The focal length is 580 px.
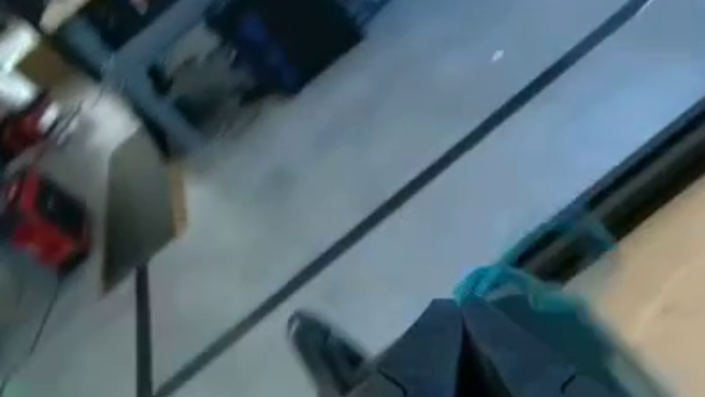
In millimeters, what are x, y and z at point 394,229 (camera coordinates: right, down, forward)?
(118, 84, 1581)

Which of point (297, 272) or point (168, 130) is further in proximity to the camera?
point (168, 130)

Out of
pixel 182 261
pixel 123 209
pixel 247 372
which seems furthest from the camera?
pixel 123 209

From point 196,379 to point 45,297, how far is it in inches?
49.33

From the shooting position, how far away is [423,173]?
1663mm

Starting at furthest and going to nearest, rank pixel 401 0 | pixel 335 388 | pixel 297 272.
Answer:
pixel 401 0
pixel 297 272
pixel 335 388

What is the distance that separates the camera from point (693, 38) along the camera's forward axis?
1402mm

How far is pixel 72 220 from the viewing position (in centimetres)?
267.3

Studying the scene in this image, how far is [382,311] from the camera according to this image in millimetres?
1408

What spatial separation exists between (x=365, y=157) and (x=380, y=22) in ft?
2.772

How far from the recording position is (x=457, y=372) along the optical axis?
7.4 cm

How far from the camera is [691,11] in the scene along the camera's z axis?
1.465m

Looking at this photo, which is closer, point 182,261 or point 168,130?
point 182,261

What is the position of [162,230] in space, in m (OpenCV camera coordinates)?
(-0.730, 0.128, 2.339)

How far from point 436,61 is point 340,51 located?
1.901 ft

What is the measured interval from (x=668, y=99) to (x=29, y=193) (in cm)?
242.6

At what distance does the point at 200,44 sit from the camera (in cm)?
268.6

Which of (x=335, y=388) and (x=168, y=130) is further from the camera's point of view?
(x=168, y=130)

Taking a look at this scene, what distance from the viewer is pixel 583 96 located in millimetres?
1499

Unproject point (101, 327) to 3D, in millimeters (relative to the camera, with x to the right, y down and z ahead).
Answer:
(-875, 457, 2114)

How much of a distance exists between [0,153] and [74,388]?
2.367 m

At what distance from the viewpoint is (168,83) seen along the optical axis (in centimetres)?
271.5

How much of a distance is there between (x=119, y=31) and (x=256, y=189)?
2.826 ft
